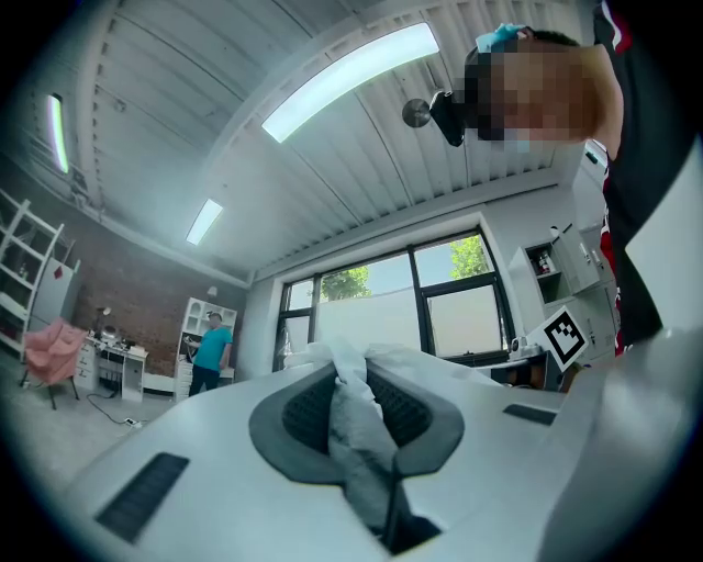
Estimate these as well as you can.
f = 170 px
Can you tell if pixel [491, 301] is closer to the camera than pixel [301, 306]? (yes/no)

yes

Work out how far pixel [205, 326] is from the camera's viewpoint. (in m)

approx. 3.01 metres

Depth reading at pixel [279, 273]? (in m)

approx. 3.64 metres

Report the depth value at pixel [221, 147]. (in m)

approx. 1.12 metres

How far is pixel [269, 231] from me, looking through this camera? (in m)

approx. 2.68 metres

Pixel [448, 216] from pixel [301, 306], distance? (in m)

approx. 3.13 metres

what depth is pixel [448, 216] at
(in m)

approx. 1.96 metres

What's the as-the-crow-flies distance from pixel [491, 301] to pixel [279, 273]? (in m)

approx. 3.93 metres

